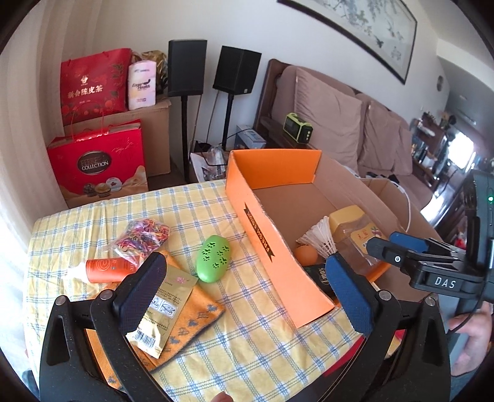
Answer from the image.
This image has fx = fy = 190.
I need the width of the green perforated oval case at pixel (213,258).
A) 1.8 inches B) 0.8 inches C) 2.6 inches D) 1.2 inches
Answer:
A
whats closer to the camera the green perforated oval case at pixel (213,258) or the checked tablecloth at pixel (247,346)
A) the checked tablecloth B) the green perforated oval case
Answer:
A
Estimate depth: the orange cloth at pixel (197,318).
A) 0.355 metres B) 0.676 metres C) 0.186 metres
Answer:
C
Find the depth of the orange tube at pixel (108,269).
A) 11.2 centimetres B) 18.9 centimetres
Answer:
B
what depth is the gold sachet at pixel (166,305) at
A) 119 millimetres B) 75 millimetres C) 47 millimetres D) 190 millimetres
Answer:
D
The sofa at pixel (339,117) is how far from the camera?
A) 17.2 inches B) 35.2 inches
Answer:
B
